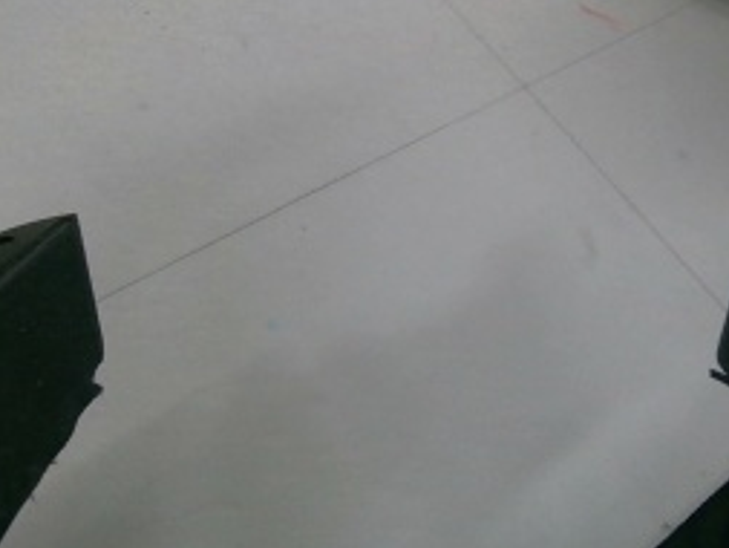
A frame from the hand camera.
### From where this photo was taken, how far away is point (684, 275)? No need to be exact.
15cm.

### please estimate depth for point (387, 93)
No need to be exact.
17cm.

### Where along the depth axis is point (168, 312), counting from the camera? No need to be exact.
13cm.

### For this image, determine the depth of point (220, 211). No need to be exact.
15cm.

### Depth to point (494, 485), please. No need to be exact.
13cm.

